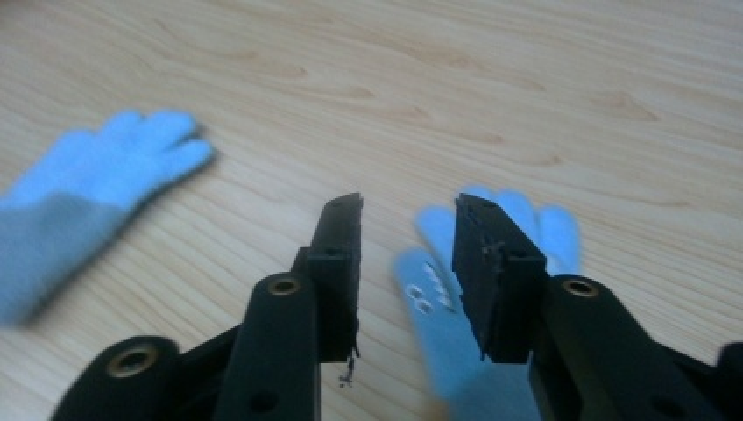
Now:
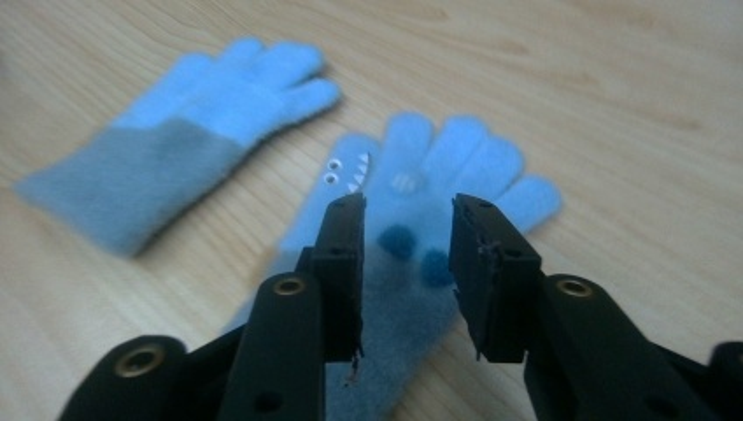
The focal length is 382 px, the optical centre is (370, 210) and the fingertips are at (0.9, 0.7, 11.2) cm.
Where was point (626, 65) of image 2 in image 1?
[448, 97]
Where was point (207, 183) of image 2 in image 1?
[94, 246]
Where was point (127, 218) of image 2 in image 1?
[10, 288]
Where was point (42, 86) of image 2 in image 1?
out of view
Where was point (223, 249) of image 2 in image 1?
[116, 304]
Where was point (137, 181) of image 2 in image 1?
[19, 255]
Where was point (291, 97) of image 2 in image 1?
[167, 159]
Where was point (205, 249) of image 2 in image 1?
[99, 307]
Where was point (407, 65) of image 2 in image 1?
[273, 119]
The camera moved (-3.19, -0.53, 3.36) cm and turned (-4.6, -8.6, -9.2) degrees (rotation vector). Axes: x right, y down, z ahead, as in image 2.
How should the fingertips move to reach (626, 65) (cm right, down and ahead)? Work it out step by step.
Same point in image 1: (448, 97)
Lens distortion: small
With the camera's turn undone = (448, 97) rotated by (4.6, 8.6, 9.2) degrees = (534, 76)
Disparity in x = 534 − 626 = -92 px
Pixels from centre = 534 − 370 = 164 px
Depth = (focal length × move right − pixels from centre × move ahead) / disparity = (382 × (-3.19) − 164 × 3.36) / (-92) = (-1218.58 − 551.04) / (-92) = -1769.62 / (-92) = 19.2 cm
Right of the camera = (x − centre x) × depth / focal length = (626 − 370) × 19.2 / 382 = 12.9 cm
Down from the camera = (y − centre y) × depth / focal length = (65 − 210) × 19.2 / 382 = -7.3 cm
From the fingertips = (right, down, depth) − fingertips = (12.9, -7.3, 19.2) − (0.9, 0.7, 11.2) = (12.0, -8.0, 8.0) cm
If I closed now, would that point be between the fingertips? no
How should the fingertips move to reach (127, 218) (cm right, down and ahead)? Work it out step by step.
Same point in image 1: (10, 288)
Lens distortion: small
With the camera's turn undone = (10, 288) rotated by (4.6, 8.6, 9.2) degrees = (103, 203)
Disparity in x = 103 − 127 = -24 px
Pixels from centre = 103 − 370 = -267 px
Depth = (focal length × move right − pixels from centre × move ahead) / disparity = (382 × (-3.19) − (-267) × 3.36) / (-24) = (-1218.58 − (-897.12)) / (-24) = -321.46 / (-24) = 13.4 cm
Right of the camera = (x − centre x) × depth / focal length = (127 − 370) × 13.4 / 382 = -8.5 cm
Down from the camera = (y − centre y) × depth / focal length = (218 − 210) × 13.4 / 382 = 0.3 cm
From the fingertips = (right, down, depth) − fingertips = (-8.5, 0.3, 13.4) − (0.9, 0.7, 11.2) = (-9.4, -0.4, 2.2) cm
If I closed now, would that point be between the fingertips? no
